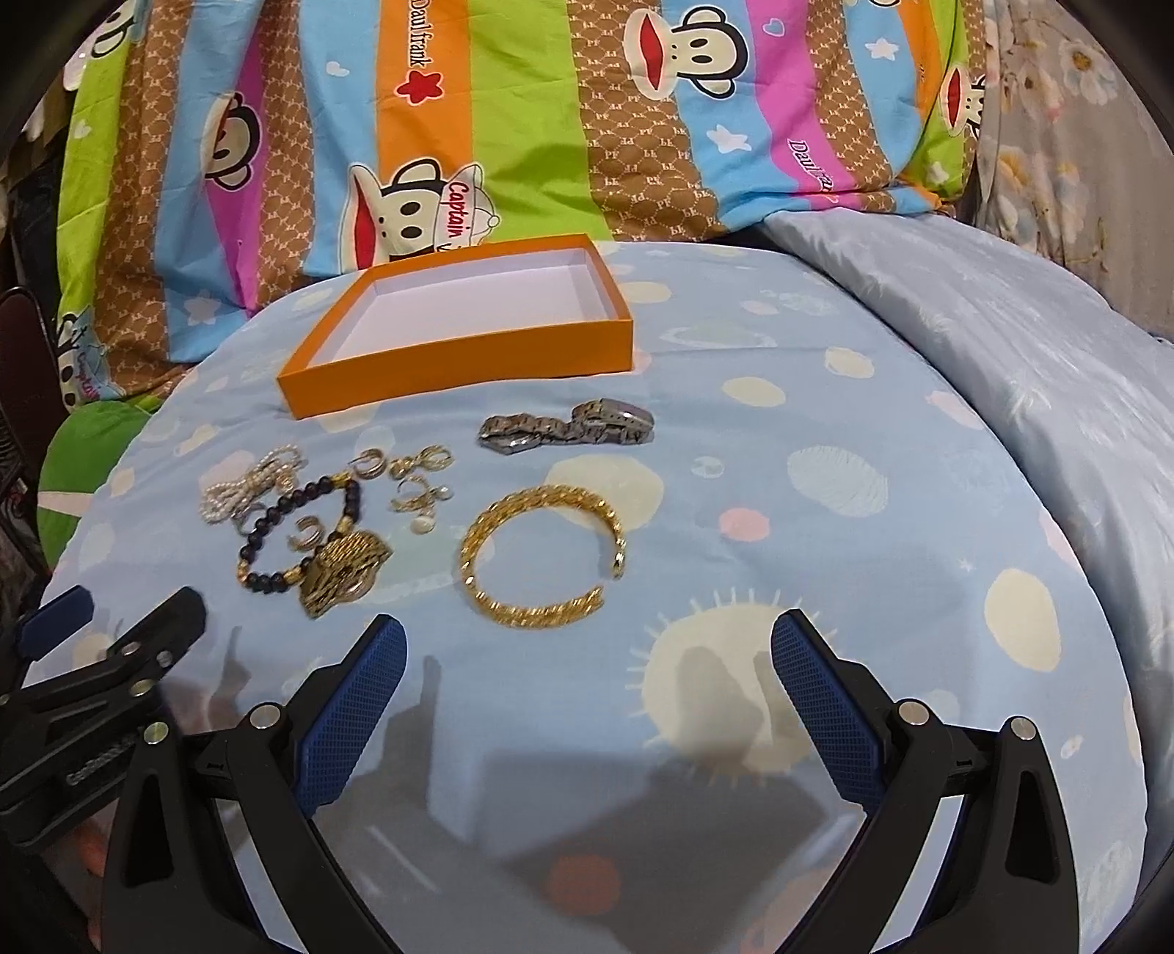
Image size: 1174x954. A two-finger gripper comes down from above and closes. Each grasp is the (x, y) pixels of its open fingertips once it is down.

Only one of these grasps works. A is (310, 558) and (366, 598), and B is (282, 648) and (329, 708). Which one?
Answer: A

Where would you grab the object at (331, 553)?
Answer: [[332, 536], [351, 619]]

